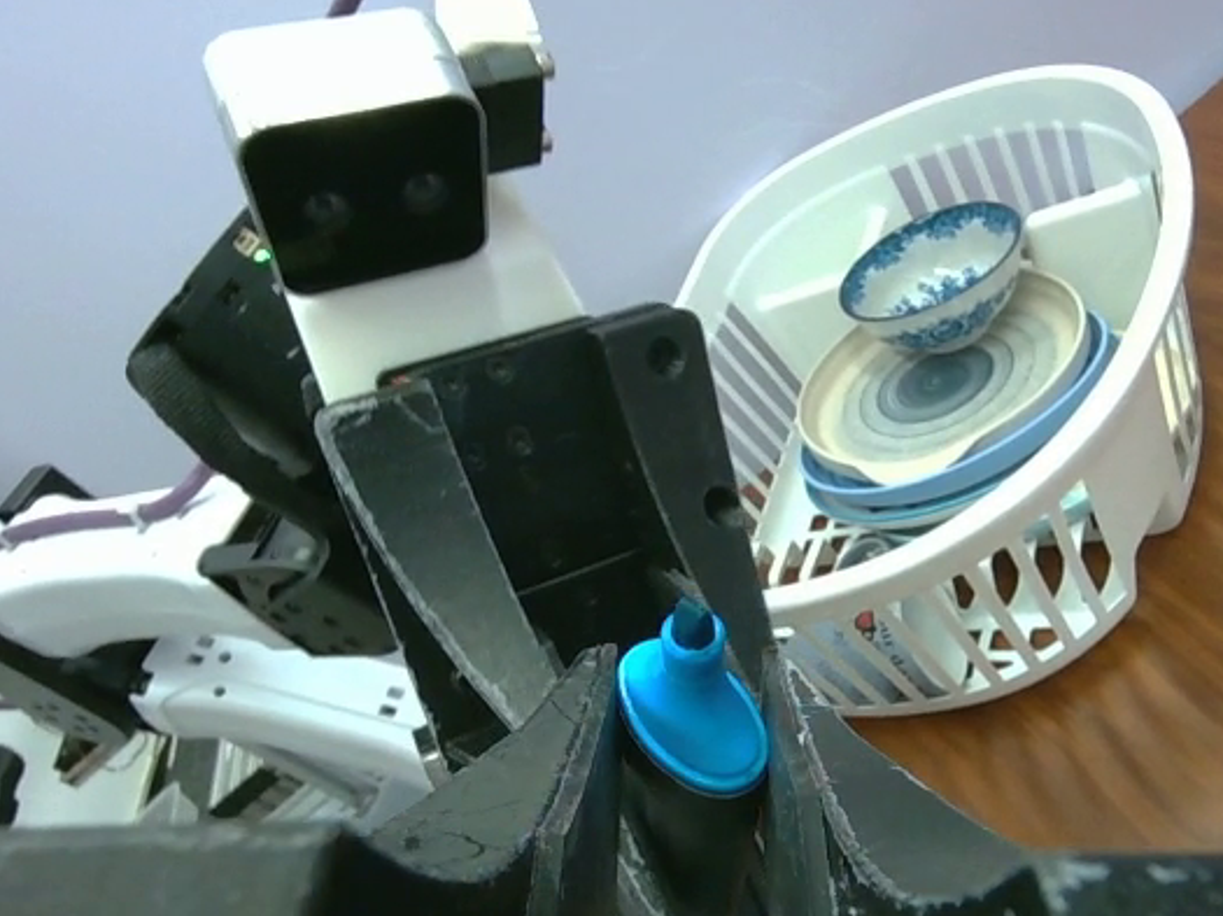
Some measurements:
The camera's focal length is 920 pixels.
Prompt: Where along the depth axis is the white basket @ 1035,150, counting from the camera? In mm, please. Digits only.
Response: 578

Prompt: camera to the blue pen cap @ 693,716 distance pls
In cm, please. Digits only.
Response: 12.8

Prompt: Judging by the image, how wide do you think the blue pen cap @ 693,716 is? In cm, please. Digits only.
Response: 1.7

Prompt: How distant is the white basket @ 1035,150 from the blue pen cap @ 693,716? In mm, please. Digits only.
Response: 573

